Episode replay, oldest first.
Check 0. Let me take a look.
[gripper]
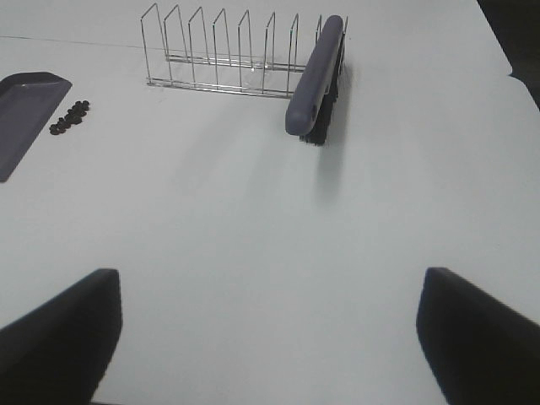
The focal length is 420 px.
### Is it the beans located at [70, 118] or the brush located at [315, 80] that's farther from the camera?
The beans.

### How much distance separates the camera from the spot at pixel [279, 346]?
37.0cm.

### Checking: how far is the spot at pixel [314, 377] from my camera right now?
35.2cm.

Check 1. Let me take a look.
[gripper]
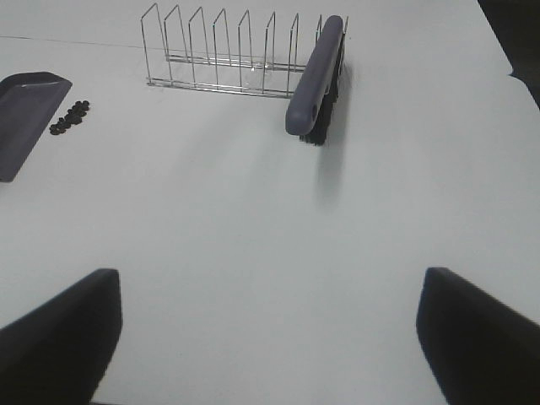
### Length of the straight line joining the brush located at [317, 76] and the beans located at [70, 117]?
36.0cm.

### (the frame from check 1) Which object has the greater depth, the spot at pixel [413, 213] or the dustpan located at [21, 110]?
The dustpan located at [21, 110].

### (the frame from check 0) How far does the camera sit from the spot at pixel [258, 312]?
39.3cm.

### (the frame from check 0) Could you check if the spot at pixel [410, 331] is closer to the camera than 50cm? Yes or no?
Yes.

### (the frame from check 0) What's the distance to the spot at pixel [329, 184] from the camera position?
51.3cm.

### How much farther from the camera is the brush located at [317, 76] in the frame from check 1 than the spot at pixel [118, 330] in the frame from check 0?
34.0cm.

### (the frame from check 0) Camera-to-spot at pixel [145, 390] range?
34.4cm.

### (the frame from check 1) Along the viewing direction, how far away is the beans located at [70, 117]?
59.9cm.

